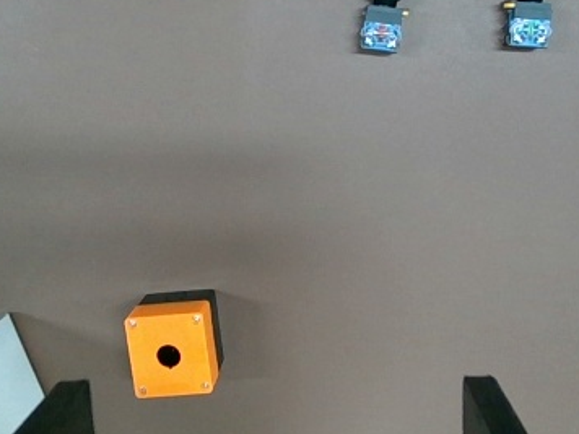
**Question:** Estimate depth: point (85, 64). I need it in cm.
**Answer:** 59.3 centimetres.

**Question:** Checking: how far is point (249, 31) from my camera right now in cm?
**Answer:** 57.3 centimetres.

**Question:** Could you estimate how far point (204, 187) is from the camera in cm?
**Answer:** 61.3 centimetres.

